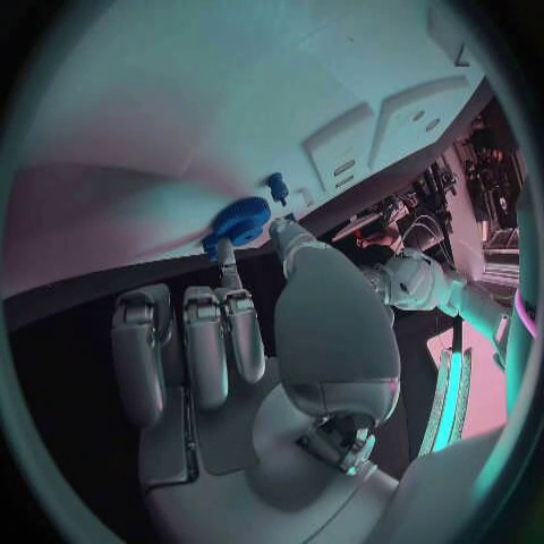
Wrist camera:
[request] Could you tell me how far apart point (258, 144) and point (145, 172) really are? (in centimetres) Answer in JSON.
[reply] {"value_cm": 6.0}
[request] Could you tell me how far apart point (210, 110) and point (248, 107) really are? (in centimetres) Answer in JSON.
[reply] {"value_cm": 1.6}
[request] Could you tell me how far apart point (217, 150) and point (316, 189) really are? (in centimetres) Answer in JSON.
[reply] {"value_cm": 13.9}
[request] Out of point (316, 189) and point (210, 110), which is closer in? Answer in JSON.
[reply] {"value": "point (210, 110)"}
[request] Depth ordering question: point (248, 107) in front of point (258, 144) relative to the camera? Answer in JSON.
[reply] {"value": true}
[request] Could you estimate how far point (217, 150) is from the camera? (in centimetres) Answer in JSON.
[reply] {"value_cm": 6.5}
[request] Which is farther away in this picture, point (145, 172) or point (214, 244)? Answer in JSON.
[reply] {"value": "point (214, 244)"}
